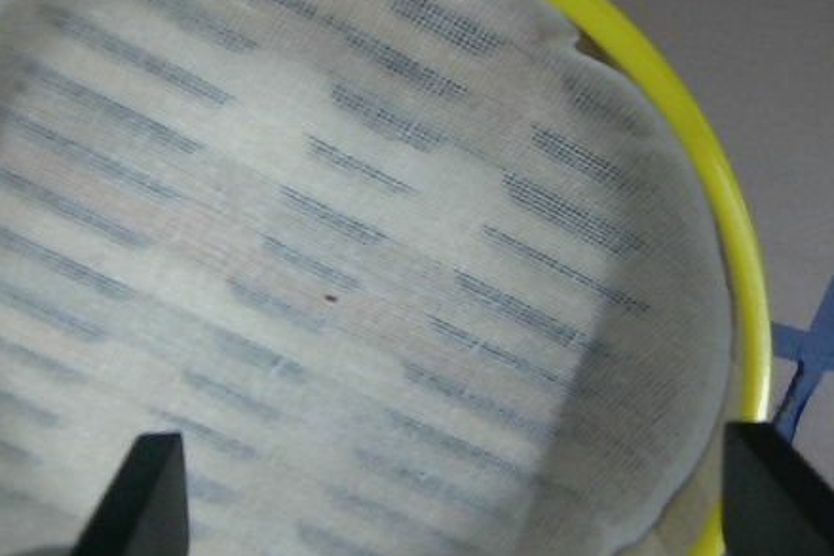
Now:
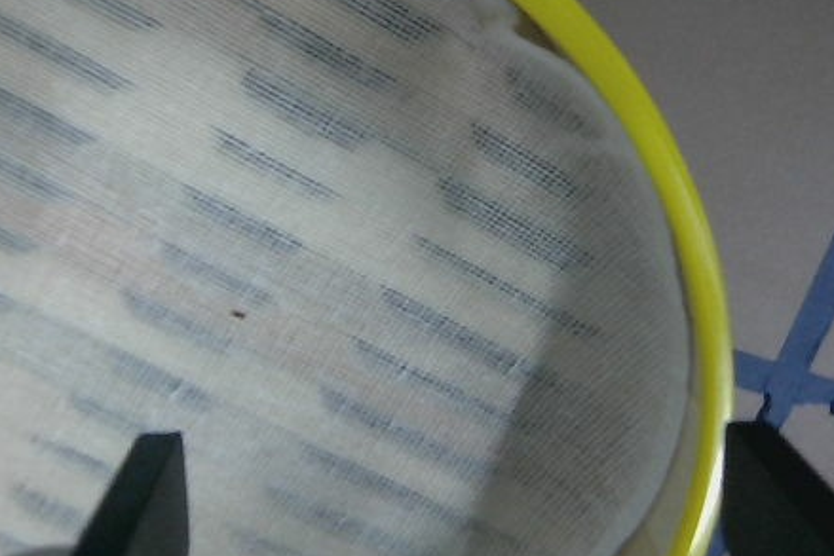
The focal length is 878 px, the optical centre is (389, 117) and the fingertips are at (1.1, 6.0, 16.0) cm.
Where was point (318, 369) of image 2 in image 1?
[400, 344]
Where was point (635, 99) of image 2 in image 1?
[680, 102]
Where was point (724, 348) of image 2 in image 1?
[762, 319]
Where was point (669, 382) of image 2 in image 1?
[714, 350]
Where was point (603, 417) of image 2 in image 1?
[654, 382]
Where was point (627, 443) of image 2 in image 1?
[676, 404]
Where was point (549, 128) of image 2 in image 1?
[603, 128]
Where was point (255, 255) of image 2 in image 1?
[345, 245]
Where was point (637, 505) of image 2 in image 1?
[686, 458]
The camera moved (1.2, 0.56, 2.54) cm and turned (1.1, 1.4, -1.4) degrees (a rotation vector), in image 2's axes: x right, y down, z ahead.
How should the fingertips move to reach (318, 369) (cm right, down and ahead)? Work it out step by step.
Same point in image 1: (400, 344)
Lens distortion: small
Without the rotation = (400, 344) rotated by (-1.1, -1.4, 1.4) degrees = (373, 362)
Parallax in x = 373 − 318 = 55 px
Pixels from centre = 373 − 389 = -16 px
Depth = (focal length × move right − pixels from centre × move ahead) / parallax = (878 × 1.2 − (-16) × 2.54) / 55 = (1053.6 − (-40.64)) / 55 = 1094.24 / 55 = 19.9 cm
Right of the camera = (x − centre x) × depth / focal length = (318 − 389) × 19.9 / 878 = -1.6 cm
Down from the camera = (y − centre y) × depth / focal length = (369 − 117) × 19.9 / 878 = 5.7 cm
From the fingertips = (right, down, depth) − fingertips = (-1.6, 5.7, 19.9) − (1.1, 6.0, 16.0) = (-2.7, -0.3, 3.9) cm
Between the fingers? no
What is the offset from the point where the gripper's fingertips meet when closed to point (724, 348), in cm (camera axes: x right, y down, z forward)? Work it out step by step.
Same point in image 1: (762, 319)
Lens distortion: small
Without the rotation = (762, 319) rotated by (-1.1, -1.4, 1.4) degrees = (733, 343)
Parallax in x = 733 − 724 = 9 px, too small to triangulate
Estimated depth ≈ 17.4 cm
Right of the camera = (x − centre x) × depth / focal length = (724 − 389) × 17.4 / 878 = 6.6 cm
Down from the camera = (y − centre y) × depth / focal length = (348 − 117) × 17.4 / 878 = 4.6 cm
From the fingertips = (right, down, depth) − fingertips = (6.6, 4.6, 17.4) − (1.1, 6.0, 16.0) = (5.5, -1.4, 1.4) cm
Between the fingers? no
